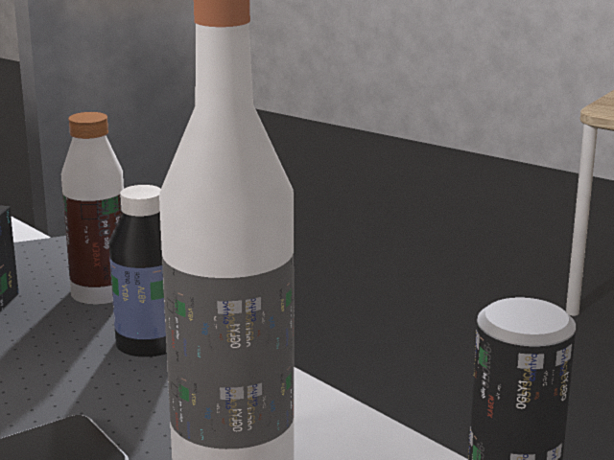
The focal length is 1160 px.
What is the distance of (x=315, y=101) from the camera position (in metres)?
3.875

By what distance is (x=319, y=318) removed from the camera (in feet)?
8.274

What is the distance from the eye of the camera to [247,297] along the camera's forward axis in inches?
25.36

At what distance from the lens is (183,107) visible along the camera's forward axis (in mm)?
2817

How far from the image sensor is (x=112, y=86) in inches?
104.65

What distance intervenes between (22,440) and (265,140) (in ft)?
0.872

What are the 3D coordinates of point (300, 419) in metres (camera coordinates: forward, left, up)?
(0.786, 0.004, -0.128)

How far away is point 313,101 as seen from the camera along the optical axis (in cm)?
388.0

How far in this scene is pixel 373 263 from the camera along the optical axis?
2.800m

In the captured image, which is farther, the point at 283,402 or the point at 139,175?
the point at 139,175

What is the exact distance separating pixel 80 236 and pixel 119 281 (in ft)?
0.318

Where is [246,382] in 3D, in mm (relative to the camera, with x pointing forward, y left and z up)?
(664, 35, -88)

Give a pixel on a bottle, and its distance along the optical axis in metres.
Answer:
(90, 206), 0.918 metres

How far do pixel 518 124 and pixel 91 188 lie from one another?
269.7 centimetres

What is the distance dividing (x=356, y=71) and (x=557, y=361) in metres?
3.181

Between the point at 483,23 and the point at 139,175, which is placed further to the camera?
the point at 483,23

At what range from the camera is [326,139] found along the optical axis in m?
3.708

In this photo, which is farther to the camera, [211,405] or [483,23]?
[483,23]
